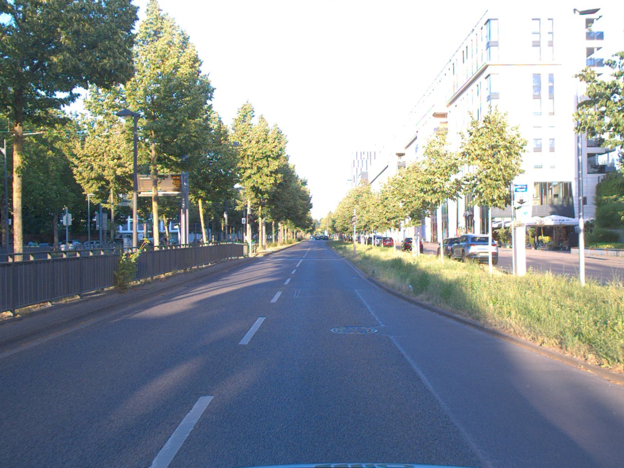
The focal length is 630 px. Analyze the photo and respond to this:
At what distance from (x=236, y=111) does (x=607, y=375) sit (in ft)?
151

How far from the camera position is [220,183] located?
103 ft

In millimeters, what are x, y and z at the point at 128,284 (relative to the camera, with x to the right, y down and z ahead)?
(-4467, 1182, 15511)

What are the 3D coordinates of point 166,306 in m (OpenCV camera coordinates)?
(-3.15, 1.50, 13.78)

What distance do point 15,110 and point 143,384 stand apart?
8468 mm

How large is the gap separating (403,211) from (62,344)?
34119 millimetres

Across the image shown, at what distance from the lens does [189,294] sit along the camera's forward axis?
16.7m

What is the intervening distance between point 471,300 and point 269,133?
38015 mm

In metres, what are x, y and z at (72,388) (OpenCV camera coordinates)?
(-2.39, 1.47, 6.39)

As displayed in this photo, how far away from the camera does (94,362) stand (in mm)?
7704

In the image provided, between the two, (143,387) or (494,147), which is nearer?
(143,387)

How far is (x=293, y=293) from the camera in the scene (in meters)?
17.1

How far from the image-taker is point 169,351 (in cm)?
839

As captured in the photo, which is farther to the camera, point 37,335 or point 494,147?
point 494,147

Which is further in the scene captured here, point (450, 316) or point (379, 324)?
point (450, 316)

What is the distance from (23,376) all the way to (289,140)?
45021mm

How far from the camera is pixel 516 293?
14.4 meters

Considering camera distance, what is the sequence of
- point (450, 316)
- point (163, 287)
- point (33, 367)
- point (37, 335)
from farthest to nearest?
point (163, 287)
point (450, 316)
point (37, 335)
point (33, 367)

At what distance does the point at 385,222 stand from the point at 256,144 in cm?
1198

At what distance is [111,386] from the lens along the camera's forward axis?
652cm

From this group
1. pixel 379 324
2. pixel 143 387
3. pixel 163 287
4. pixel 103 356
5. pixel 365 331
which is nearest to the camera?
pixel 143 387

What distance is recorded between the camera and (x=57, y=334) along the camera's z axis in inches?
392

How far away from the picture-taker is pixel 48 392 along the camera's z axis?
6227 mm
